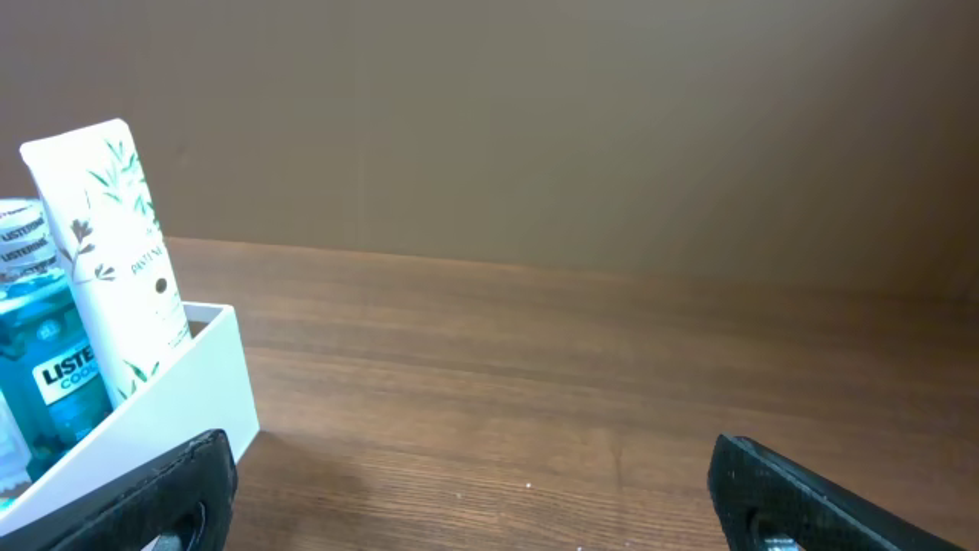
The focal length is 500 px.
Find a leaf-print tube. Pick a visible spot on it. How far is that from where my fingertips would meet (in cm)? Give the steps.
Where the fingertips would meet: pixel (483, 456), depth ≈ 9.5 cm
Leaf-print tube: pixel (83, 163), depth ≈ 23.2 cm
Ahead = object depth - fingertip depth = 23.2 - 9.5 = 13.7 cm
Right of the fingertips ≈ -18.9 cm
Down from the fingertips ≈ -8.7 cm
Distance = √(ahead² + right² + down²) = √(13.7² + (-18.9)² + (-8.7)²) = 24.9 cm
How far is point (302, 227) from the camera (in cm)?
64.5
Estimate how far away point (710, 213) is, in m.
0.58
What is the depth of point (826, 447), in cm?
36.3
